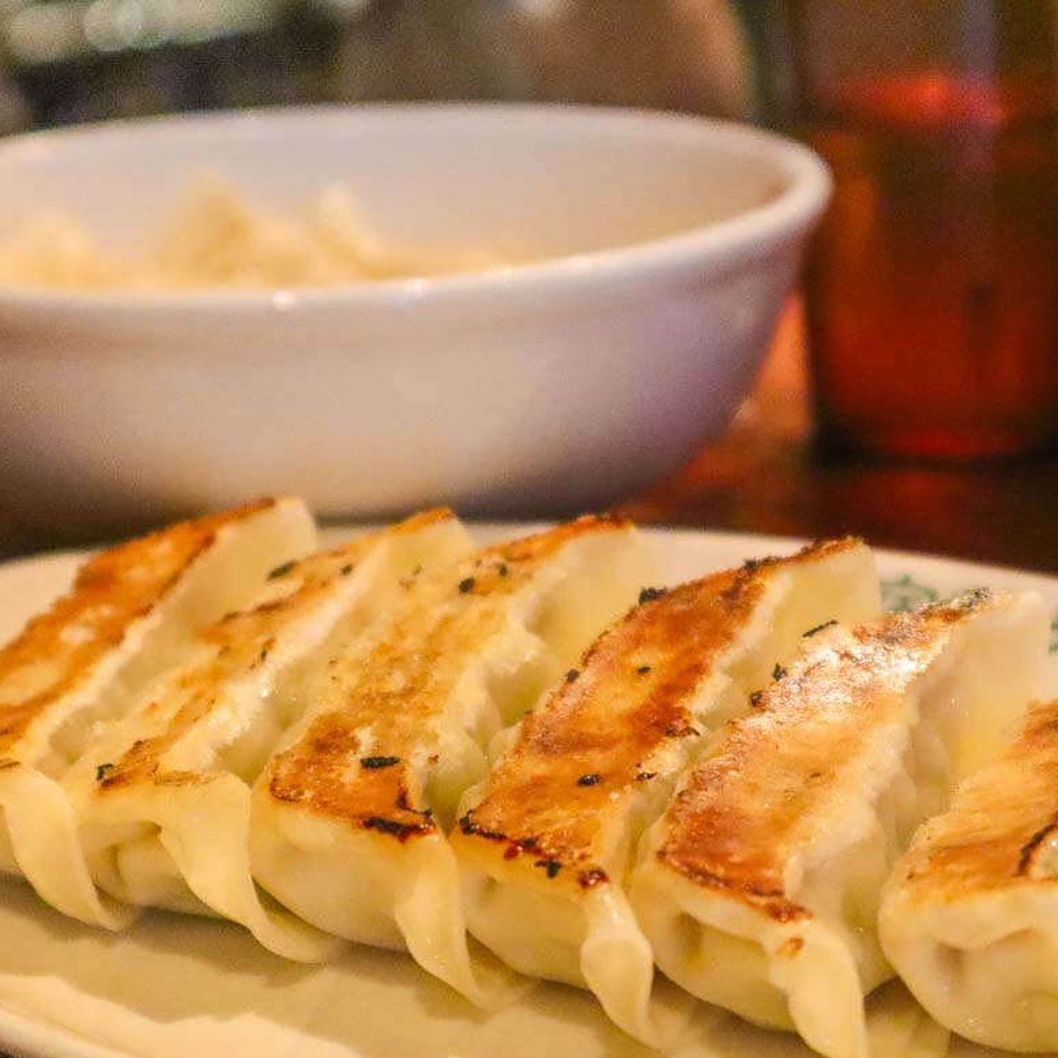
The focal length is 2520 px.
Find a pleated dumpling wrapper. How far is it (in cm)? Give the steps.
Pixel: (629, 771)
Edges: (507, 963), (810, 546)
Span in the image = sqrt((810 - 507)^2 + (963 - 546)^2) = 515 px
True span ≈ 6.3 cm
Distance from the camera = focal length * true span / span in the image = 2520 * 6.3 / 515 = 30.8 cm
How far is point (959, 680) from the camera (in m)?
0.325
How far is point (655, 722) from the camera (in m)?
0.314
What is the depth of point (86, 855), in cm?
32.2
